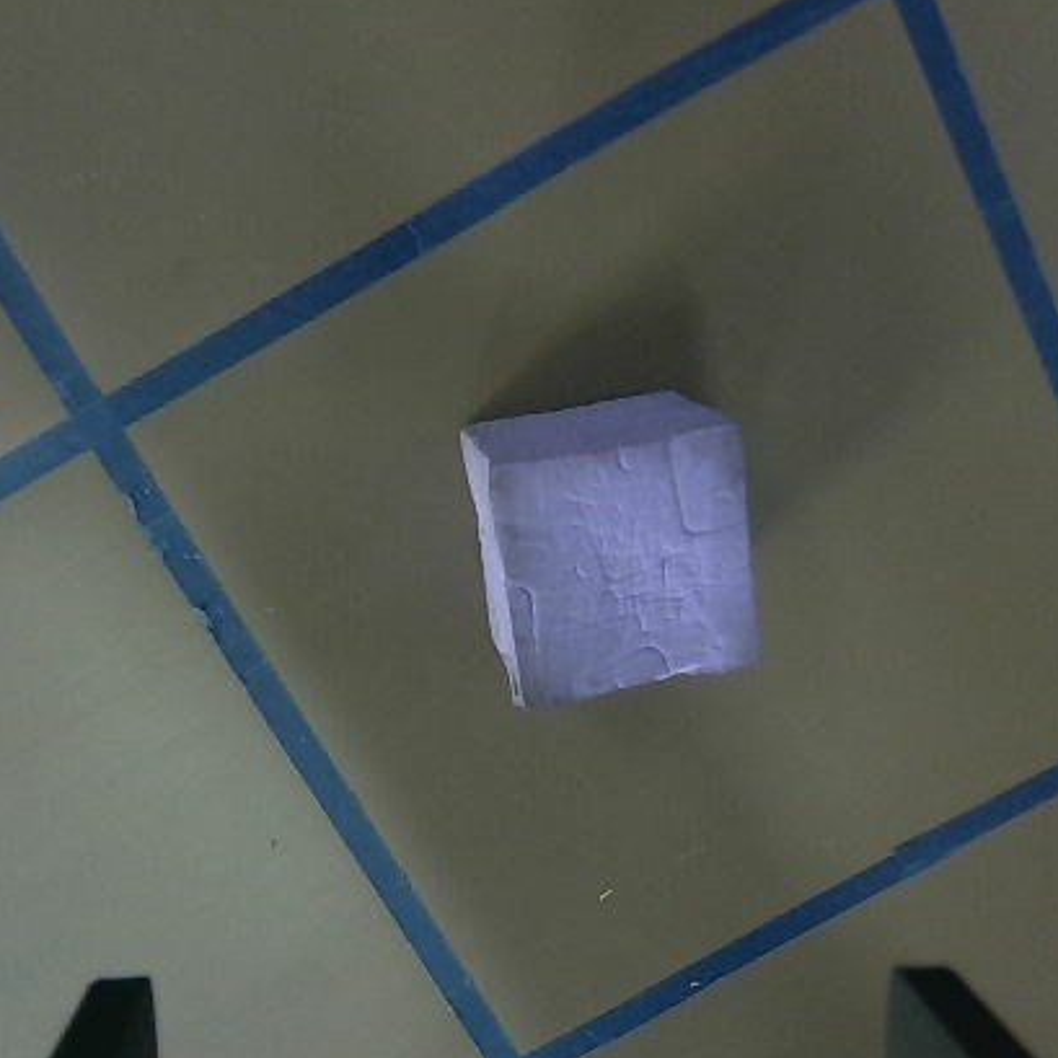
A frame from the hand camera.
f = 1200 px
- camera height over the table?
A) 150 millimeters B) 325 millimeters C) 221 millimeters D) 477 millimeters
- B
